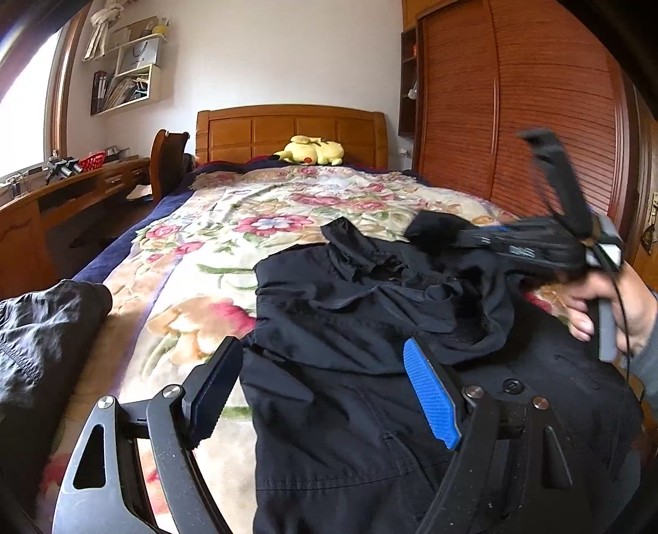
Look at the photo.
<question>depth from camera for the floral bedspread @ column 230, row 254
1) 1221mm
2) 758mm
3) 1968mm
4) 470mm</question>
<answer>4) 470mm</answer>
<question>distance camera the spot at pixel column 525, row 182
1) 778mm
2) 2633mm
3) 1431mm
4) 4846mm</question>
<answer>1) 778mm</answer>
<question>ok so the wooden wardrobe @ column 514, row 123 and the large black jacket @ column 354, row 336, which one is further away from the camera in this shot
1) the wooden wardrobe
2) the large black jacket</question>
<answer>1) the wooden wardrobe</answer>
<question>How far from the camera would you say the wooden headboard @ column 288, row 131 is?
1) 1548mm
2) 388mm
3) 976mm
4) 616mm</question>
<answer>1) 1548mm</answer>
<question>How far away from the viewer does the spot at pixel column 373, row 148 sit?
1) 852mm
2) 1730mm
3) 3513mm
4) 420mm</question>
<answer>2) 1730mm</answer>
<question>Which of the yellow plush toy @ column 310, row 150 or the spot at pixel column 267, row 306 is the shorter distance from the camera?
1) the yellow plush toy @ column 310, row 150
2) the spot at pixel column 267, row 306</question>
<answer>2) the spot at pixel column 267, row 306</answer>
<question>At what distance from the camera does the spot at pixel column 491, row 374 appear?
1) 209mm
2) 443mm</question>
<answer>1) 209mm</answer>
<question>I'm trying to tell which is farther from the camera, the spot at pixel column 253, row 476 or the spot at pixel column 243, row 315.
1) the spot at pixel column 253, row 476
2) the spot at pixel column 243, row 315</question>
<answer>2) the spot at pixel column 243, row 315</answer>
